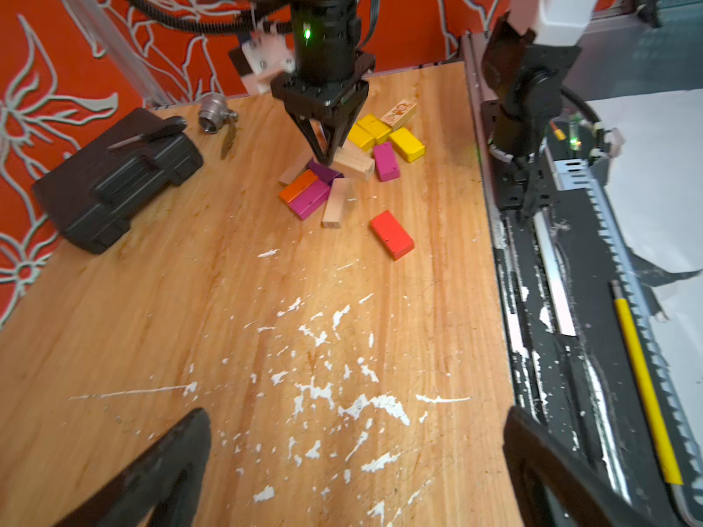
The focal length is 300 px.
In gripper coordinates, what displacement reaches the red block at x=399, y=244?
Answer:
54 millimetres right, then 67 millimetres down, then 269 millimetres forward
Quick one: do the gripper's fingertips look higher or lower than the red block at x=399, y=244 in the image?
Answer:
lower
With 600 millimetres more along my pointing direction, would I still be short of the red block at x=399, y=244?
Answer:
no
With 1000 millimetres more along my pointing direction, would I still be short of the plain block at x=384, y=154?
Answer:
no
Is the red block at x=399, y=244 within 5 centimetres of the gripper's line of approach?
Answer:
no
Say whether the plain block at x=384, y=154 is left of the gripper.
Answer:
no
